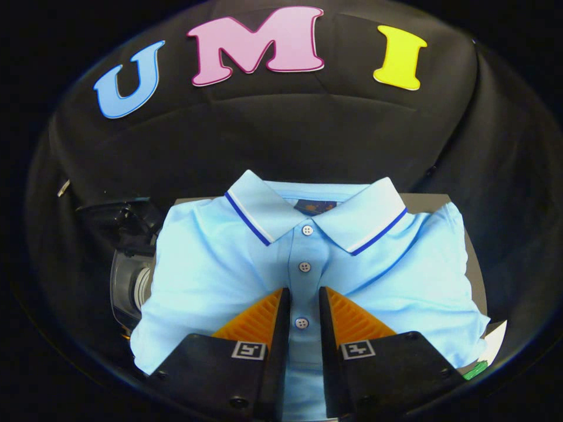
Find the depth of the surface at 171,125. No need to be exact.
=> 47 cm from the camera.
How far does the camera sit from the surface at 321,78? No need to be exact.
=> Its depth is about 38 cm.
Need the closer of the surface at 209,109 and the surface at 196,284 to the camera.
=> The surface at 196,284, by the look of it.
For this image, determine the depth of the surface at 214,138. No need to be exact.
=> Looks like 53 cm.
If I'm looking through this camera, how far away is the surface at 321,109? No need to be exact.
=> 45 cm.
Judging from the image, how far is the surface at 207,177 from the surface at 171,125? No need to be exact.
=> It comes to 25 cm.
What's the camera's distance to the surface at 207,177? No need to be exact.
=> That's 64 cm.
